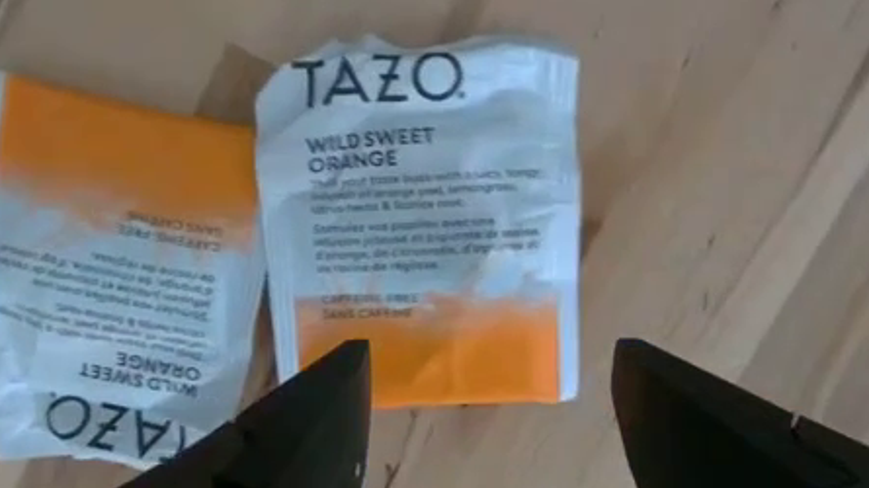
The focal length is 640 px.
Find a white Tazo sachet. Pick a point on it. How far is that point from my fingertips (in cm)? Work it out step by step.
Where the fingertips would meet: at (508, 362), depth ≈ 10.9 cm
White Tazo sachet: at (420, 164), depth ≈ 14.1 cm
Forward = object depth − fingertip depth = 14.1 − 10.9 = 3.2 cm
Right of the fingertips ≈ -1.6 cm
Down from the fingertips ≈ -3.8 cm
Total distance = √(forward² + right² + down²) = √(3.2² + (-1.6)² + (-3.8)²) = 5.2 cm
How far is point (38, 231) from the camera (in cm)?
14.7
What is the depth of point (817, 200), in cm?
14.5
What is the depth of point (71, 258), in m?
0.146
